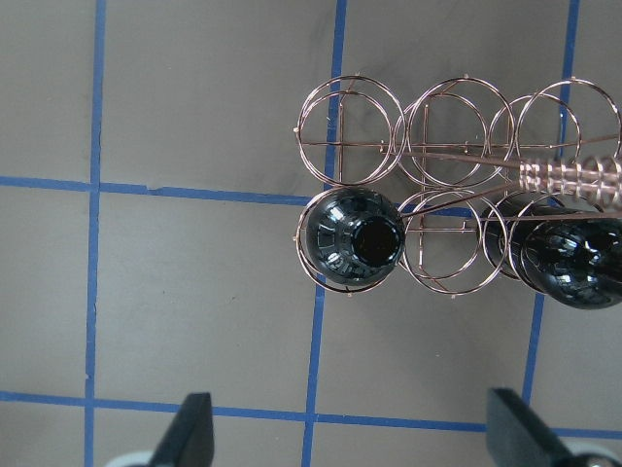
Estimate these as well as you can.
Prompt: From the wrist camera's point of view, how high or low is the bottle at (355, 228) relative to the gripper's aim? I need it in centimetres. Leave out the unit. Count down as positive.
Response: -5.5

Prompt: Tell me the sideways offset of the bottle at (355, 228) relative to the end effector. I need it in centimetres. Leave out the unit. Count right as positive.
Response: 0.9

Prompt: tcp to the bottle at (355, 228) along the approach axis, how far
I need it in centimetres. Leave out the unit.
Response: 7.1

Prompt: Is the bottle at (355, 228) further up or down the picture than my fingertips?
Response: up

